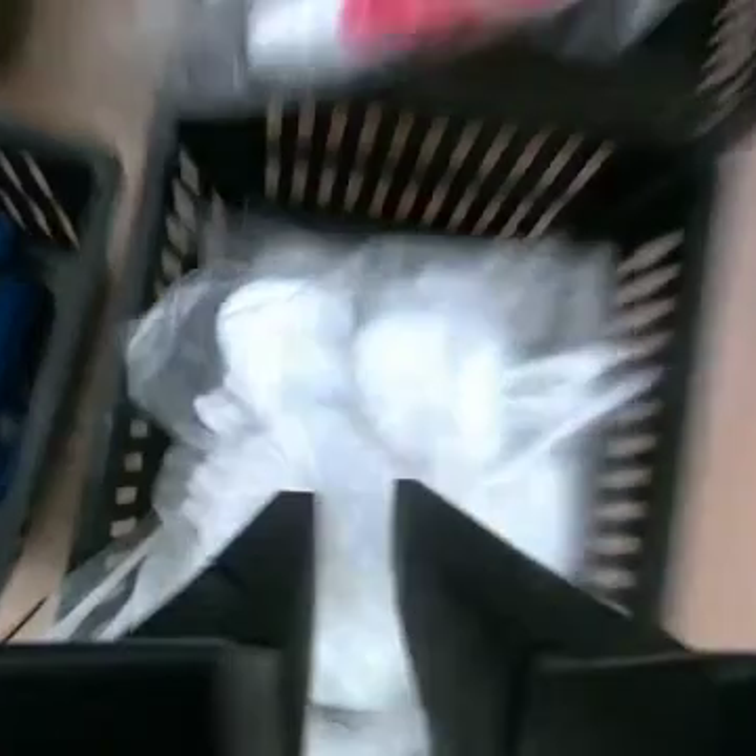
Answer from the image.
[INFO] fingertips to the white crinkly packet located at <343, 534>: 0.6 cm.
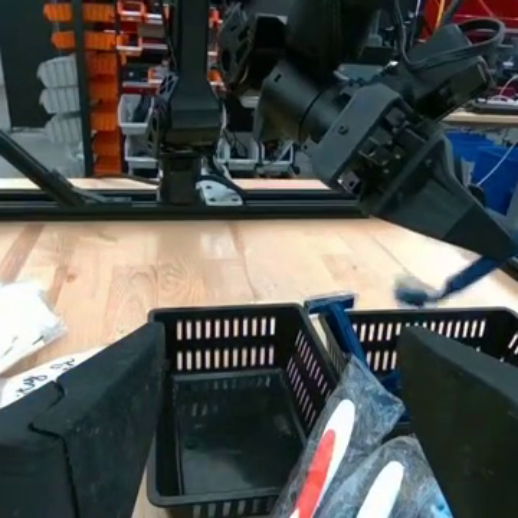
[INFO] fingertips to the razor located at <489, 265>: 21.3 cm.
